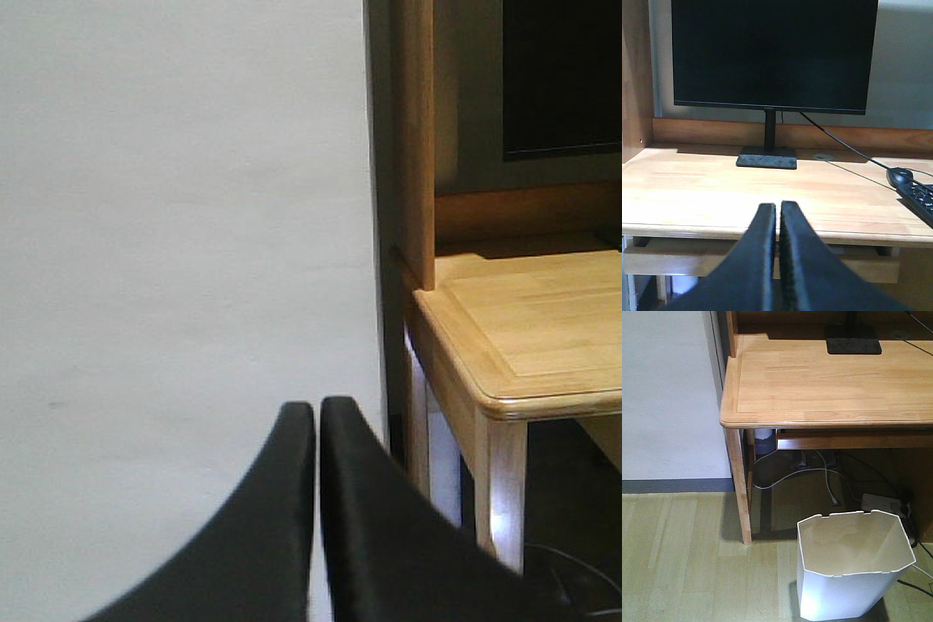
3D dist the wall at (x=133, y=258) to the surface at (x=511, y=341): 47.9 cm
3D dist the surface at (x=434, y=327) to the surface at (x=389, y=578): 70.9 cm
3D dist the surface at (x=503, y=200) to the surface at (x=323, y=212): 38.0 cm
